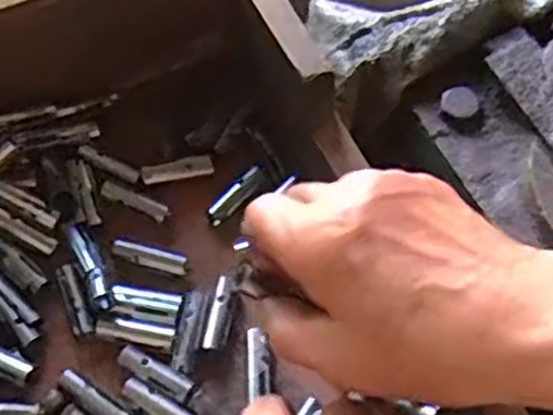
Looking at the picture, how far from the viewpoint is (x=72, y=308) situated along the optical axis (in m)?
0.374

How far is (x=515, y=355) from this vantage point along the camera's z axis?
253 mm

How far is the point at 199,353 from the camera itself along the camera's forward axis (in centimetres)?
37.1

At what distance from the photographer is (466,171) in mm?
394

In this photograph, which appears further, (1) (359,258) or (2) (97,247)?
(2) (97,247)

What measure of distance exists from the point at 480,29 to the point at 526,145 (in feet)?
0.212

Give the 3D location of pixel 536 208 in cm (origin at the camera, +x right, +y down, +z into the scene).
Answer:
(12.4, 0.1, 37.6)

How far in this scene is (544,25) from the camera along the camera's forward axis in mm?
410

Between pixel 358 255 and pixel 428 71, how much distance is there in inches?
6.88

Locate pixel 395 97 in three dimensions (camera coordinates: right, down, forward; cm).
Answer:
(6.3, -5.8, 41.2)

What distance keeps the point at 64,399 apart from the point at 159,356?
0.151ft

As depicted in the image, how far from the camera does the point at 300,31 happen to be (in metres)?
0.371

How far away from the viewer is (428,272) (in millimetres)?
261

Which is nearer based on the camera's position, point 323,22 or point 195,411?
point 195,411

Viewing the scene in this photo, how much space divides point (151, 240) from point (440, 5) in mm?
192

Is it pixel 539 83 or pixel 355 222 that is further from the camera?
pixel 539 83

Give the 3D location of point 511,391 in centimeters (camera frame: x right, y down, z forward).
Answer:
(7.7, 6.0, 25.8)

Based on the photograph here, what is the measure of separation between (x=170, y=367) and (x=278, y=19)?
17.1 centimetres

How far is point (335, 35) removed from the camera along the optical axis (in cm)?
42.3

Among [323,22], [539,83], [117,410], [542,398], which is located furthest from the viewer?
[323,22]

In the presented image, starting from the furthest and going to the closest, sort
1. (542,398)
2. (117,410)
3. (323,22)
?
1. (323,22)
2. (117,410)
3. (542,398)

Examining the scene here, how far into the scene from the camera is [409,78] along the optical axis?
40.8cm

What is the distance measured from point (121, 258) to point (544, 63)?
23.4cm
